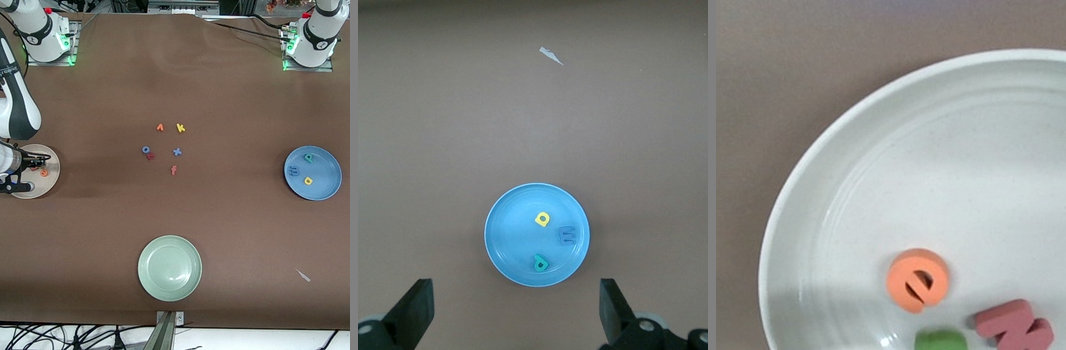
<question>The point at (1019, 5) or the point at (915, 306), farther from camera?</question>
<answer>the point at (915, 306)</answer>
<question>Distance of the beige plate at (1015, 265) from the lens? A rough figure will do.</question>
<answer>0.20 meters</answer>
<question>How much more distant from the viewpoint is the point at (990, 131) than the point at (1035, 59)? A rough figure will do.</question>
<answer>0.03 meters</answer>
<question>distance from the beige plate at (1015, 265) to the point at (1035, 59)? A rough figure will do.</question>
<answer>0.09 meters</answer>
<question>If you measured straight from the point at (1019, 5) to the point at (990, 131) with a ruler, what would you get? A rough figure will do.</question>
<answer>0.05 meters</answer>
<question>Distance of the point at (835, 198) from the lens? A rough figure will do.</question>
<answer>0.19 meters</answer>
<question>is the camera less than 0.4 meters away from the point at (1020, 212)</question>
<answer>yes</answer>
<question>How far does the camera sit from the point at (870, 280)? A rough figure will do.</question>
<answer>0.21 meters</answer>
